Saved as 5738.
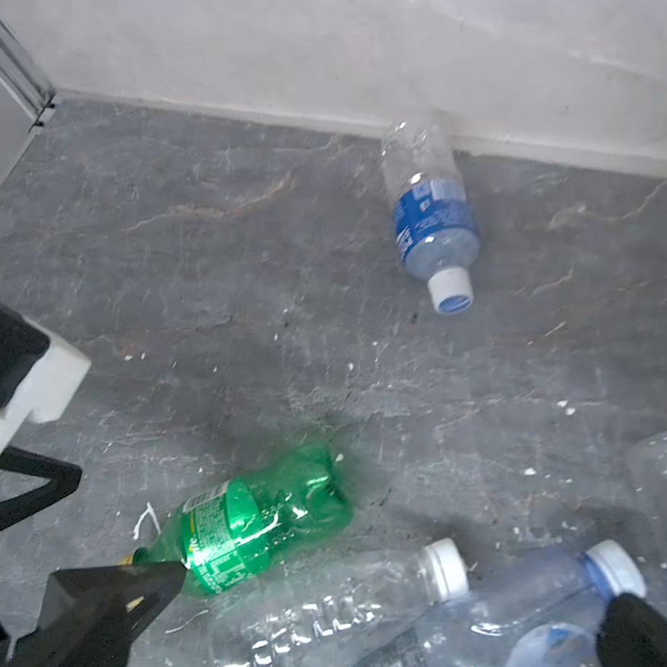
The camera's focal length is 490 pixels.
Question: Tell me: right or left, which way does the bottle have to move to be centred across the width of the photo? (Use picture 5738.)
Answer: left

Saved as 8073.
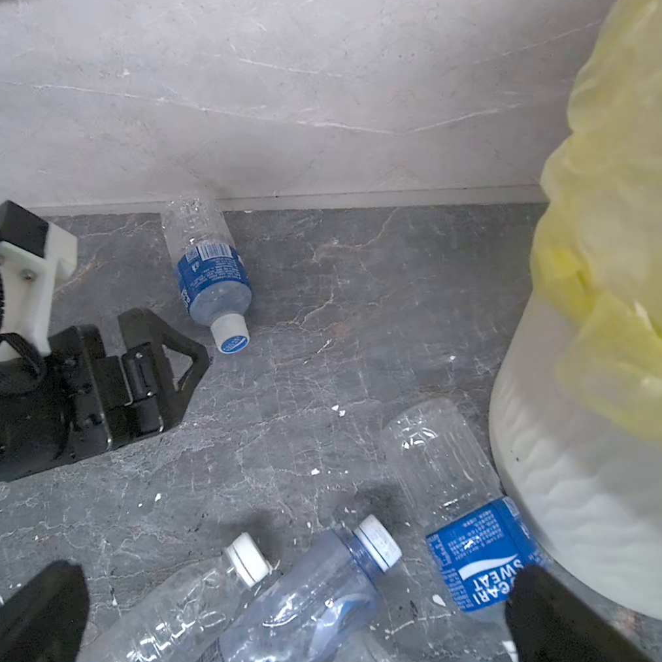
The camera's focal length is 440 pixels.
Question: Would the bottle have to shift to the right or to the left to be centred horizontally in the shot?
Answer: right

